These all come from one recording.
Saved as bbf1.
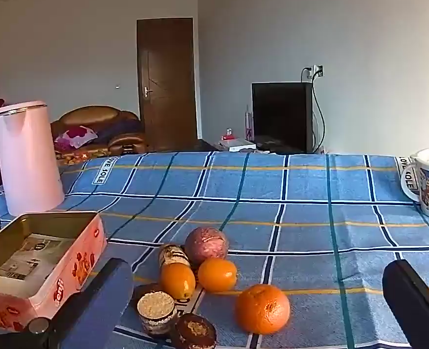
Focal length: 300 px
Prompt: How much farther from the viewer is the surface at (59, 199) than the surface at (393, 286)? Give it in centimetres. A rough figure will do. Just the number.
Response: 49

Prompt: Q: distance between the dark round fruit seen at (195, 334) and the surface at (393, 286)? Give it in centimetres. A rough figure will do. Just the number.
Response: 17

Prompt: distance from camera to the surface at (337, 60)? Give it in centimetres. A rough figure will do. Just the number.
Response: 157

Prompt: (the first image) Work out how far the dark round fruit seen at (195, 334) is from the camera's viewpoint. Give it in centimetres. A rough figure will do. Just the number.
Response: 21

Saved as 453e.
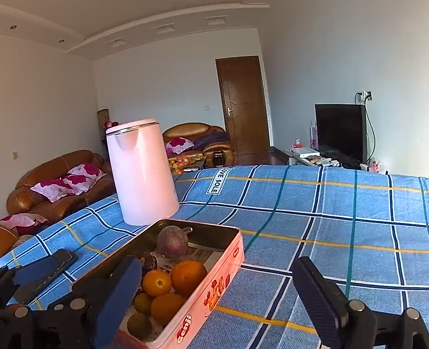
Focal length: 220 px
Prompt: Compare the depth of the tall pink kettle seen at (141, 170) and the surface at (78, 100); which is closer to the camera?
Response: tall pink kettle seen at (141, 170)

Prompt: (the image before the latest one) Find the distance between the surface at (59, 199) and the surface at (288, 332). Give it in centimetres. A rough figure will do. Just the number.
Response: 53

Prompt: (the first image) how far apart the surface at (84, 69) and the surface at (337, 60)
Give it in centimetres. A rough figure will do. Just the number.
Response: 364

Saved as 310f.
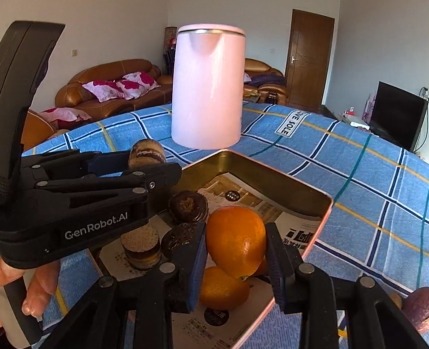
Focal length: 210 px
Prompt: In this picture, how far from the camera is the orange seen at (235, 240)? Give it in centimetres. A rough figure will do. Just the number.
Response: 10

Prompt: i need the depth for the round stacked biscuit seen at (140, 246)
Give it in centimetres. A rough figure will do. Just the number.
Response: 15

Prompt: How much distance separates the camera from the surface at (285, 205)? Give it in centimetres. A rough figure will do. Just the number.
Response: 23

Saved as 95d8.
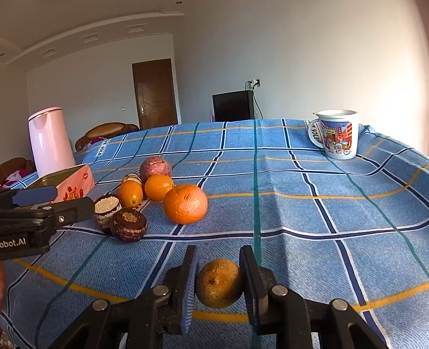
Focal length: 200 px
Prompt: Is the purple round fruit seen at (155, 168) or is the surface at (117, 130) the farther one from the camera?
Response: surface at (117, 130)

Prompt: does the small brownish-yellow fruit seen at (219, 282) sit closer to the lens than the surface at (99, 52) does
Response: Yes.

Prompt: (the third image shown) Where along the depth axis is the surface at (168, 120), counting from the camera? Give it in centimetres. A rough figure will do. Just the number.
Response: 44

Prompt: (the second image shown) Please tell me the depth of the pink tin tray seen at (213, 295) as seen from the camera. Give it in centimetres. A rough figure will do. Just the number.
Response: 21

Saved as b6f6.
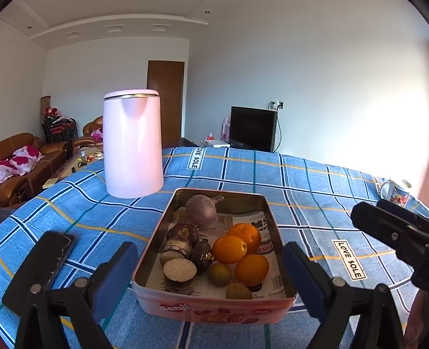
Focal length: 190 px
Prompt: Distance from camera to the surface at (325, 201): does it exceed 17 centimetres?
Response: Yes.

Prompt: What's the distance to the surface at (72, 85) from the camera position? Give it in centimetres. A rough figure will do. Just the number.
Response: 277

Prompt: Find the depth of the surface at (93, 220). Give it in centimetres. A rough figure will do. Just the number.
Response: 26

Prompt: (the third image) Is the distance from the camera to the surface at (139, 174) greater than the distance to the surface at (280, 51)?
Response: No.

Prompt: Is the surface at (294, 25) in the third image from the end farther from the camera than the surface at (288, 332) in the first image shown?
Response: Yes.

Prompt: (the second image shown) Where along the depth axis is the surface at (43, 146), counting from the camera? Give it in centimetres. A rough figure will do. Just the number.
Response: 246

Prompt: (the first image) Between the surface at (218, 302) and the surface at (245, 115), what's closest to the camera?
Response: surface at (218, 302)

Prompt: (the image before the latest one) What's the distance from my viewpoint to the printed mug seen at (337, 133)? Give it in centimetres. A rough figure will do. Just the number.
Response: 35

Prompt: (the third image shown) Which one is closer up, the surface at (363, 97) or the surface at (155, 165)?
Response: surface at (155, 165)

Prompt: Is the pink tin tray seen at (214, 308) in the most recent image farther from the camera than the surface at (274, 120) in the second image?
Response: No.

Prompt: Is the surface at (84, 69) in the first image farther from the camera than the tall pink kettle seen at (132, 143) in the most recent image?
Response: Yes.

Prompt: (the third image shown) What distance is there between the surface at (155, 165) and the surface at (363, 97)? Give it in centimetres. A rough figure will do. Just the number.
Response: 290

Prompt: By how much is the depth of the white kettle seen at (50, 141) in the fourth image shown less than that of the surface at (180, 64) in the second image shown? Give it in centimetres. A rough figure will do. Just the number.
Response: 356

